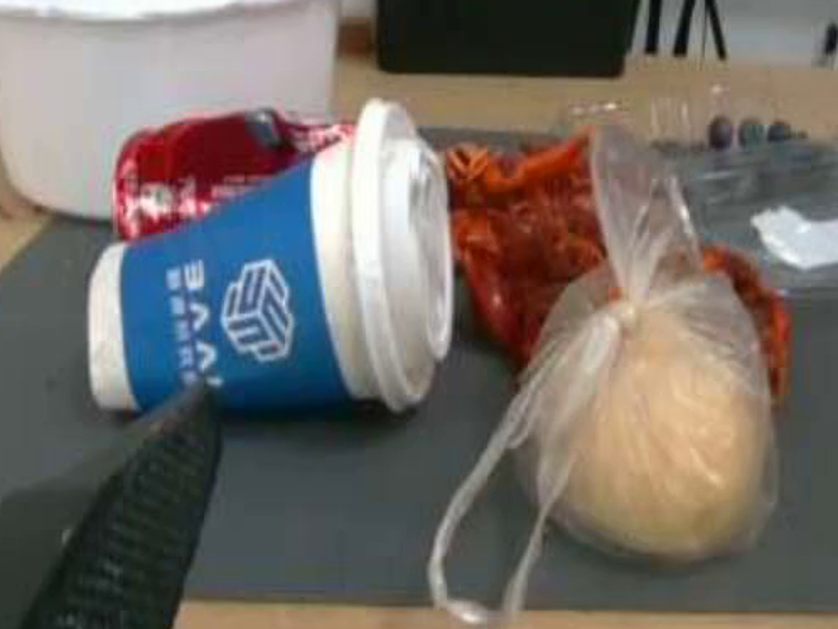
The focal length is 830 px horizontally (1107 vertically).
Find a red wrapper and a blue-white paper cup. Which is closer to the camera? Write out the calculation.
Red wrapper: at (181, 171), depth ≈ 36.6 cm
Blue-white paper cup: at (304, 297), depth ≈ 28.5 cm
Compare the depths: 28.5 < 36.6
Answer: blue-white paper cup
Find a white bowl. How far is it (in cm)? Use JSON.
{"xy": [108, 36], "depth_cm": 39.1}
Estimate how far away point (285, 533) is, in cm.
27.1
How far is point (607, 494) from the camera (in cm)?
26.1
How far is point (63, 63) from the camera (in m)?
0.397
